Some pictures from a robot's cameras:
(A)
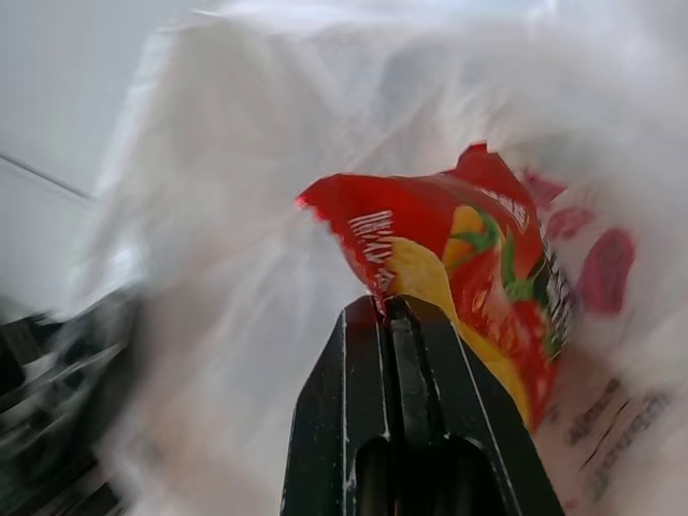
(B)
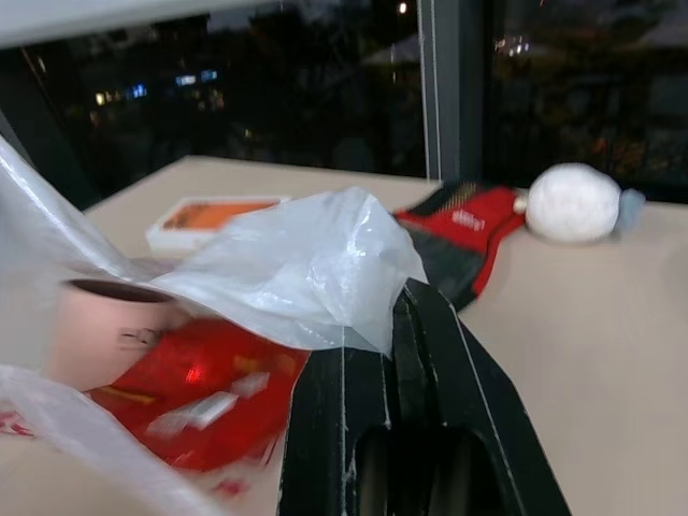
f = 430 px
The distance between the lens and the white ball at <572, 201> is 40 centimeters.
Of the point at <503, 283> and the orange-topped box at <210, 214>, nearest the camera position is the point at <503, 283>.
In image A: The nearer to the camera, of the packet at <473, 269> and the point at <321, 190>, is the point at <321, 190>.
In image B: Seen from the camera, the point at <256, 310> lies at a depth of 8 centimeters.
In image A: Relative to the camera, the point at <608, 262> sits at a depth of 20 centimeters.
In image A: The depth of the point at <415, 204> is 11 centimeters.
